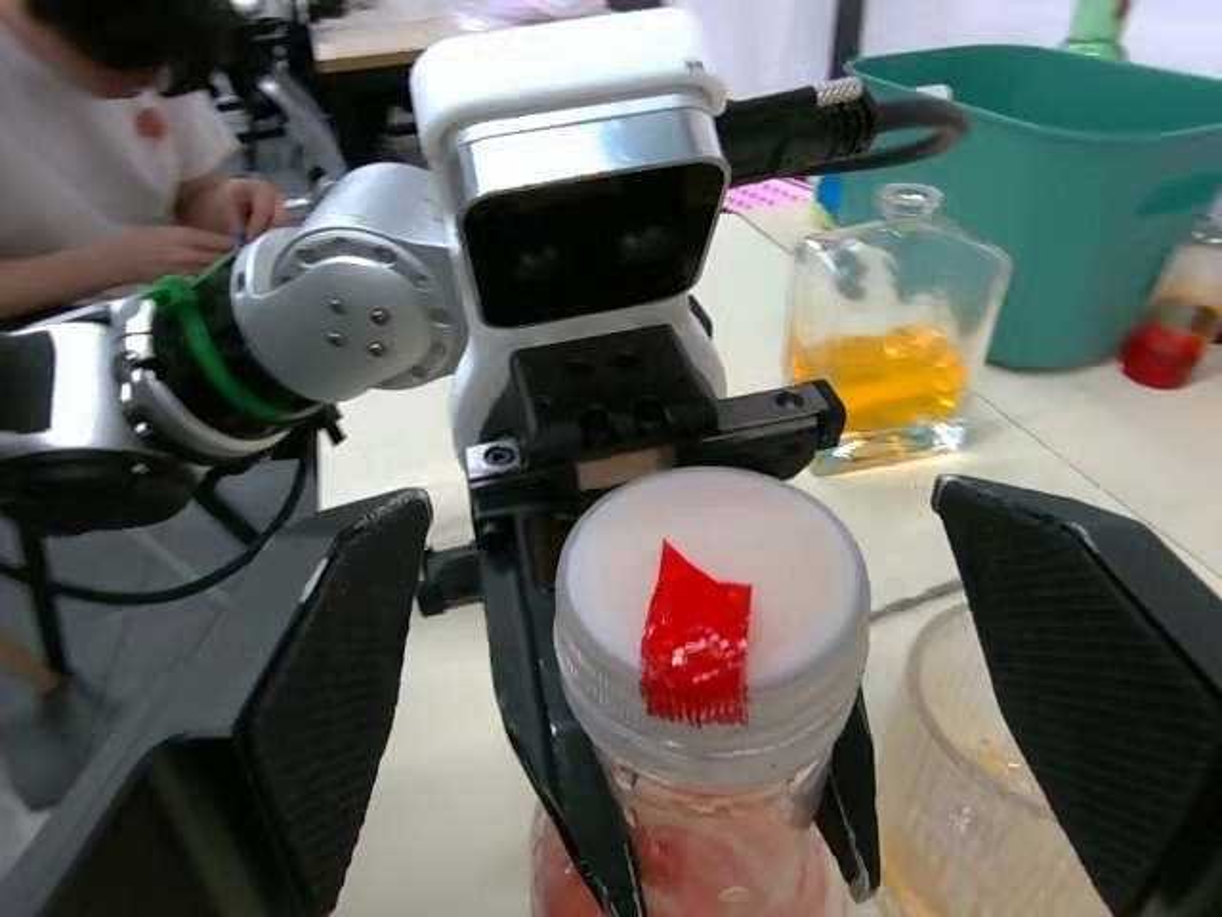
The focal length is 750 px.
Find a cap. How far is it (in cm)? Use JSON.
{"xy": [705, 583], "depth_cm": 8.9}
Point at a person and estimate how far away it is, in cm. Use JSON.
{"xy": [115, 180], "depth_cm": 91.2}
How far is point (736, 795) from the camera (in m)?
0.089
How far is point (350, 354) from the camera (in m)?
0.236
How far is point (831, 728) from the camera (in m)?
0.090
